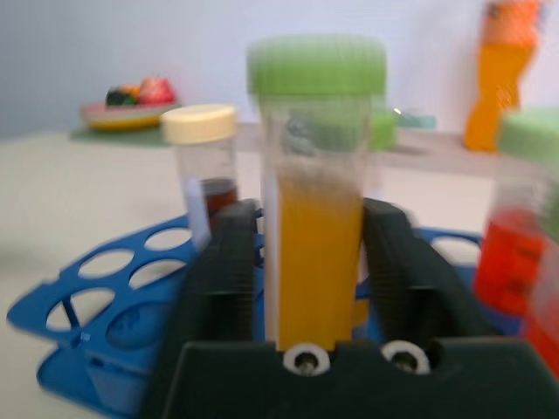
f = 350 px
A ruler laid along the cream cap would read about 0.03 m.
